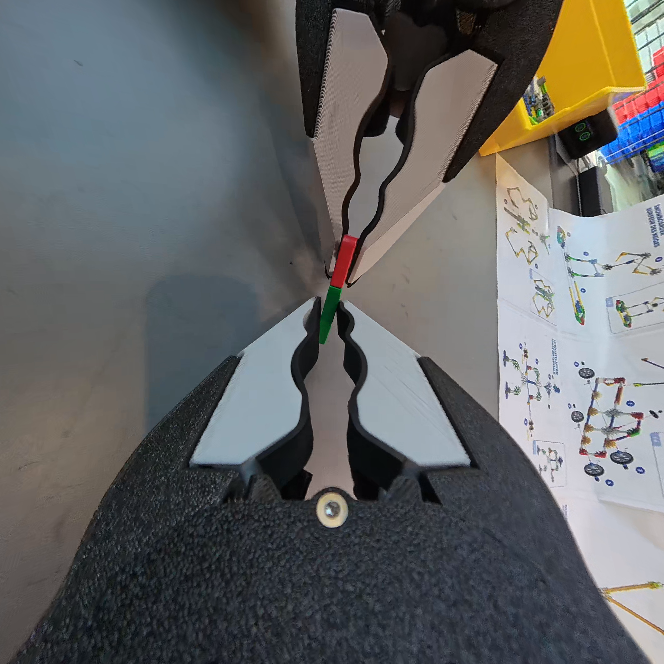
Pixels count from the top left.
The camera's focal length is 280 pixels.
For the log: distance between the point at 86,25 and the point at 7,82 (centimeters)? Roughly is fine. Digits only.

5

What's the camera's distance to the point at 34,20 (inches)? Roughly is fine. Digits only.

4

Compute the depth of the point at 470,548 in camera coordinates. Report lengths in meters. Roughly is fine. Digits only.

0.05

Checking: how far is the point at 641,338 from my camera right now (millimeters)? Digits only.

326

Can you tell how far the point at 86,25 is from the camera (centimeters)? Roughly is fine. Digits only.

12

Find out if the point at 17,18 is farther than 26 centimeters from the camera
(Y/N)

N

